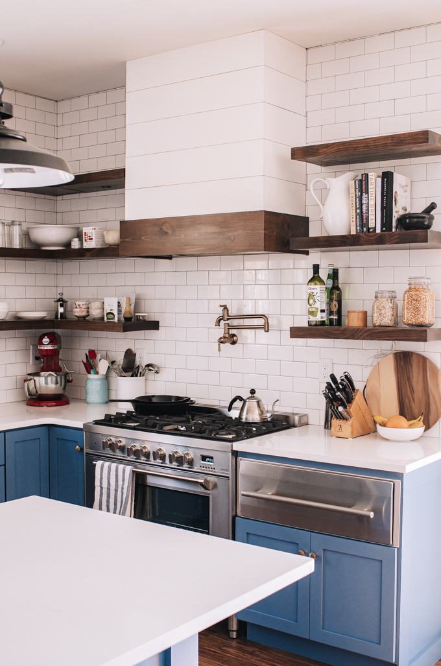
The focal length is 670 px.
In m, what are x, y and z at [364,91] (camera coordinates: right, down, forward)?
(0.76, -1.27, 3.54)

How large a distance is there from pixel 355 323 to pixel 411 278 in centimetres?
36

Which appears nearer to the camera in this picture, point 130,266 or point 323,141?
point 323,141

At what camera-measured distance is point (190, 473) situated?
3406mm

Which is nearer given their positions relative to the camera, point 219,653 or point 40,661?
point 40,661

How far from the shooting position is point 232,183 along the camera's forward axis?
3.52m

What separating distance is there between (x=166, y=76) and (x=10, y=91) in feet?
4.77

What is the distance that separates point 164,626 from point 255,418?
91.1 inches

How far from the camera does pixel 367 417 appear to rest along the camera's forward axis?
3.42 metres

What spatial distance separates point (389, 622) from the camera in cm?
278

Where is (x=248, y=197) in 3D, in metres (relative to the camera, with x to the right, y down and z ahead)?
(0.14, -0.70, 3.46)

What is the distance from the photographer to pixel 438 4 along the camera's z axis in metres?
3.09

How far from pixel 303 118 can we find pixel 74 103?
192cm

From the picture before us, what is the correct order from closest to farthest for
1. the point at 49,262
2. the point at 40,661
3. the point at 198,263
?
the point at 40,661, the point at 198,263, the point at 49,262

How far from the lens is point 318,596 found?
2986mm

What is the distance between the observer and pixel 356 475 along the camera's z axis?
2.88 metres

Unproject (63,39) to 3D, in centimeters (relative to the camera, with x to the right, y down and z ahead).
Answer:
(-85, -159, 363)

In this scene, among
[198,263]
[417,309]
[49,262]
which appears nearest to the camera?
[417,309]

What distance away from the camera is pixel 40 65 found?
4109 mm

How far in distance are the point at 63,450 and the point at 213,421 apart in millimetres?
978

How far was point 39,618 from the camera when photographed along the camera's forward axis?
4.63ft

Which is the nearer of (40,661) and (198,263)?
(40,661)

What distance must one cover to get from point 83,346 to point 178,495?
70.8 inches
